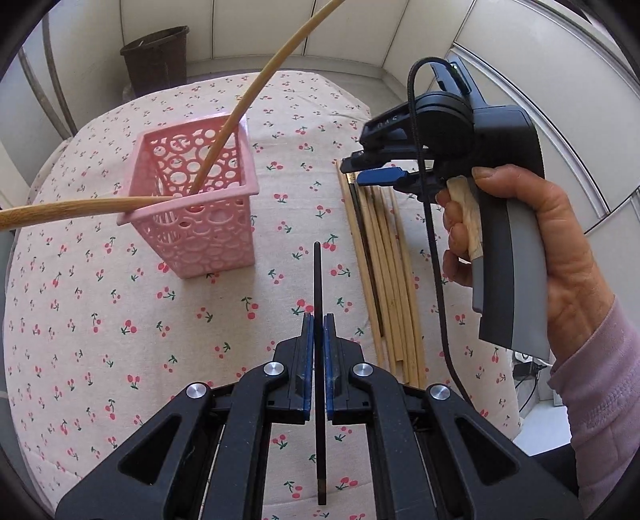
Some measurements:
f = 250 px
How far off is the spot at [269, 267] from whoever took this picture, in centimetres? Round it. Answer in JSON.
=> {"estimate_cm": 19}
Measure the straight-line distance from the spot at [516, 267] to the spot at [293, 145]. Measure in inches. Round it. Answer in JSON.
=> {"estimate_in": 10}
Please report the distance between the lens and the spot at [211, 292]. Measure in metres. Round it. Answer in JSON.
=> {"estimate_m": 0.18}
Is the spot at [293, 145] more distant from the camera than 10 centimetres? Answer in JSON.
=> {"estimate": true}
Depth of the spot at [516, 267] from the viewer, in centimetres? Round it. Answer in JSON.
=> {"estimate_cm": 9}
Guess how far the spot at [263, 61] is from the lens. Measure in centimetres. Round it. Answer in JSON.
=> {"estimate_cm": 80}
